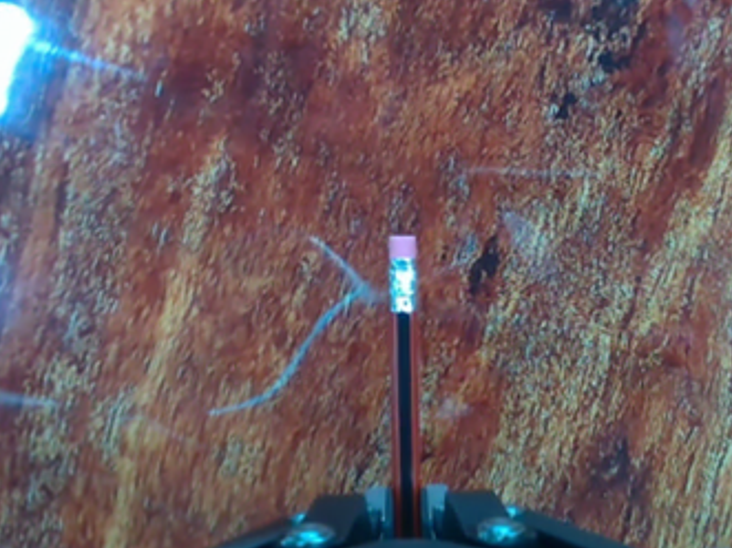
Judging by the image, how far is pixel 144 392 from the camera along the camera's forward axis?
318 mm

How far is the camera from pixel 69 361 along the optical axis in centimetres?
32.0

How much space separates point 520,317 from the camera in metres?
0.30

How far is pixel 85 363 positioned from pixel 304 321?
0.07m

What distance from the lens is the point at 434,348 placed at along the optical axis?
12.13 inches

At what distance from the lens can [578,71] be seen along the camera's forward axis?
296 millimetres

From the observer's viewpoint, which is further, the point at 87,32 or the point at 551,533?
the point at 87,32

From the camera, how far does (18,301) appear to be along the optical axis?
1.054ft

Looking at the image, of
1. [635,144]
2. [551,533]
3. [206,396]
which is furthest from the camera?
[206,396]

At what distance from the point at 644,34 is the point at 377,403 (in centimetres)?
13.8

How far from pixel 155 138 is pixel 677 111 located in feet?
0.53

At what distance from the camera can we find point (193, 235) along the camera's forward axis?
31.4 cm

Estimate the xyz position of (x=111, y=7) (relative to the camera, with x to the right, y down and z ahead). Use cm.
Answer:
(-7.9, -8.3, 31.2)

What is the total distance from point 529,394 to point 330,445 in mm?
64

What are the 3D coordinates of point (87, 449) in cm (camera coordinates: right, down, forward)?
(-8.7, 5.5, 32.2)

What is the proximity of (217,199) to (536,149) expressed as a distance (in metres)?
0.10

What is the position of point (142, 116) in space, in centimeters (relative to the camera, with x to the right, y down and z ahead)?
(-6.9, -4.9, 31.3)

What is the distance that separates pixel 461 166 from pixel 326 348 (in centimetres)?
7.0

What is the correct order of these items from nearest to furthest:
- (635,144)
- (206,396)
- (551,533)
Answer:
(551,533), (635,144), (206,396)

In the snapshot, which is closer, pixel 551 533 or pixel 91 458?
pixel 551 533

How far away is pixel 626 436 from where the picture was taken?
0.30m

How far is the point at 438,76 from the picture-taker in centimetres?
30.1

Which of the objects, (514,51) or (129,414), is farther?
(129,414)
